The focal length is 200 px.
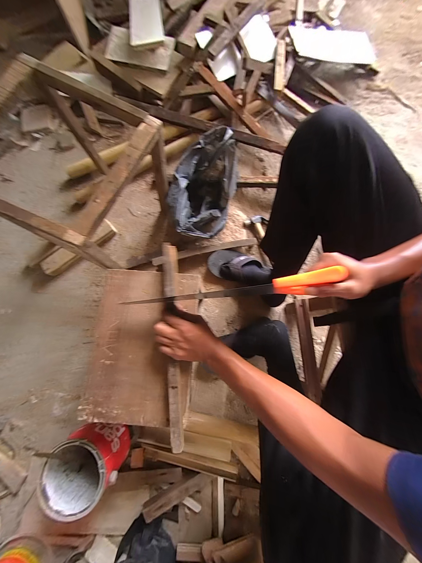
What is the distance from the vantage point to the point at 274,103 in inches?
31.28

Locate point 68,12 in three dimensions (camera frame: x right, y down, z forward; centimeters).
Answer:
(-57.3, -108.0, 78.4)

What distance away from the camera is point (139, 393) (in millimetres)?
408

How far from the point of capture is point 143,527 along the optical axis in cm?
50.9

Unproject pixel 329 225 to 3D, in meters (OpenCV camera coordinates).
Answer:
(0.322, -0.153, 0.532)

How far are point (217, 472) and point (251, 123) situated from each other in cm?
113.5

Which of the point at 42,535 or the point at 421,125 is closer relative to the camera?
the point at 42,535

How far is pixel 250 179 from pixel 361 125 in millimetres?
409

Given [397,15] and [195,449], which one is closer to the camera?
[195,449]

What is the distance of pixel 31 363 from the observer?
63.4 centimetres

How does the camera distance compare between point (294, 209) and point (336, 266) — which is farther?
point (294, 209)

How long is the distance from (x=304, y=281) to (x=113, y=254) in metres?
0.640

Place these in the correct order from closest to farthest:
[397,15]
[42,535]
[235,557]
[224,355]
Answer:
[224,355] → [235,557] → [42,535] → [397,15]

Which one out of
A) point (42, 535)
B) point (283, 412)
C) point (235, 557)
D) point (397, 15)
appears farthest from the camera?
point (397, 15)

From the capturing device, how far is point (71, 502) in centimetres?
45.0

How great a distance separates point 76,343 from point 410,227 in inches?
39.11

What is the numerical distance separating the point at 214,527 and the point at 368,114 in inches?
63.59

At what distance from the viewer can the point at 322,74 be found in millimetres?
854

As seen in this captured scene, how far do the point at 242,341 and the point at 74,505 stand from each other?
54.1 cm

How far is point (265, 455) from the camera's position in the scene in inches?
15.08

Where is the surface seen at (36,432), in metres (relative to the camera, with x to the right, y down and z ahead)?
(-0.522, 0.454, 0.585)

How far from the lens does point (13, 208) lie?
34.5 cm

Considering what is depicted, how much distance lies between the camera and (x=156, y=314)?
441 mm
